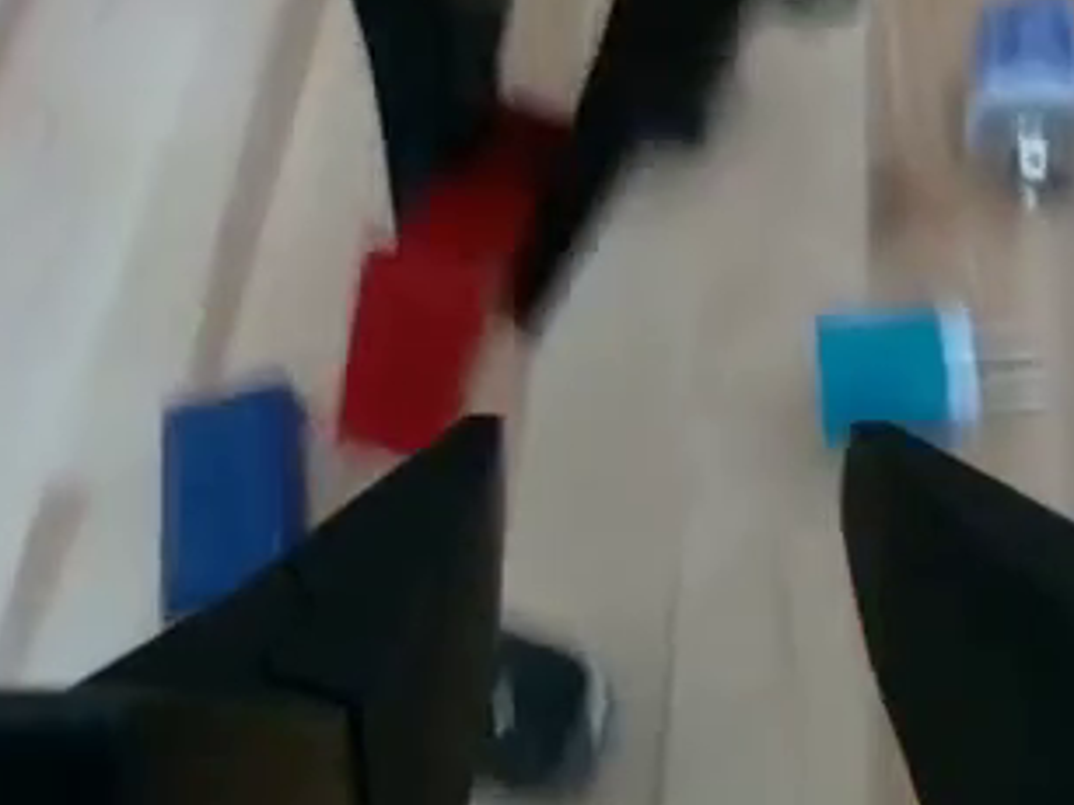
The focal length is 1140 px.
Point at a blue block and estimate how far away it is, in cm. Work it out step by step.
Location: (232, 453)
Edges: (166, 502), (306, 502)
Apparent size = 306 − 166 = 140 px
Actual size ≈ 3.5 cm
Depth = focal length × actual size ÷ apparent size = 1140 × 3.5 ÷ 140 = 28.5 cm
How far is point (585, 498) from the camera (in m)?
0.285
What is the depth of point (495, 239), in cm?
15.3
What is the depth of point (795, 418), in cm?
28.5
